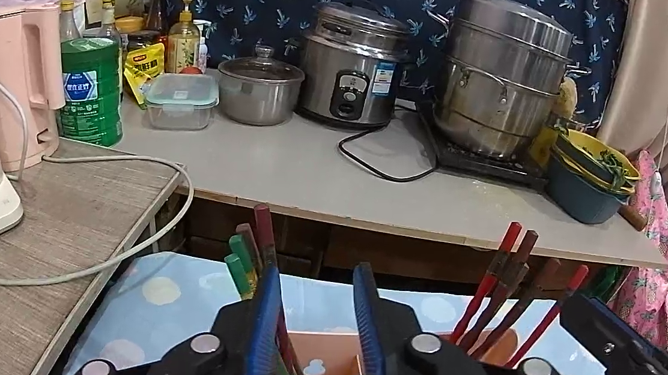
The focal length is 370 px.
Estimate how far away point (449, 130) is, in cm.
75.5
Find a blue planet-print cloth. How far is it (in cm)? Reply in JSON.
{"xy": [152, 308], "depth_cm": 37.4}
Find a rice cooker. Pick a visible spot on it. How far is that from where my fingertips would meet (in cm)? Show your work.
Where the fingertips would meet: pixel (315, 272), depth: about 13.1 cm
Rice cooker: pixel (355, 51), depth: about 72.6 cm
Ahead = object depth - fingertip depth = 72.6 - 13.1 = 59.5 cm
Right of the fingertips: about 8.2 cm
Down from the fingertips: about -29.1 cm
Straight-line distance = sqrt(ahead^2 + right^2 + down^2) = sqrt(59.5^2 + 8.2^2 + (-29.1)^2) = 66.7 cm
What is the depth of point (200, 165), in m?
0.595
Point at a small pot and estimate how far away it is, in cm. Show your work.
Position in the image: (259, 86)
Edge pixels: (219, 73), (297, 98)
Apparent size = sqrt((297 - 219)^2 + (98 - 73)^2) = 82 px
Physical size: about 17.2 cm
Distance = focal length * physical size / apparent size = 370 * 17.2 / 82 = 77.6 cm
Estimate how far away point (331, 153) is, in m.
0.711
